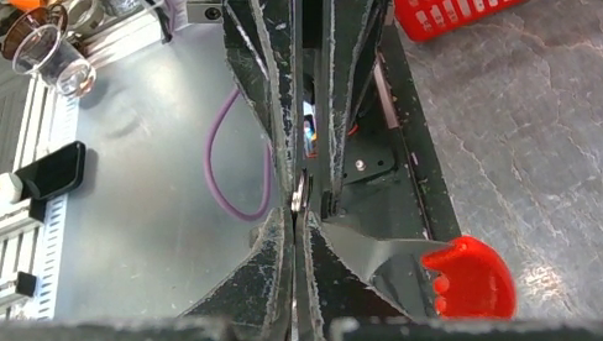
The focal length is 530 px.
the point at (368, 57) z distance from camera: 0.175 m
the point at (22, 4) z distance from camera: 0.965 m
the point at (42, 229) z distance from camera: 0.734 m
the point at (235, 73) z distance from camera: 0.196 m
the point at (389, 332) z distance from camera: 0.034 m
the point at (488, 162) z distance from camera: 0.506 m
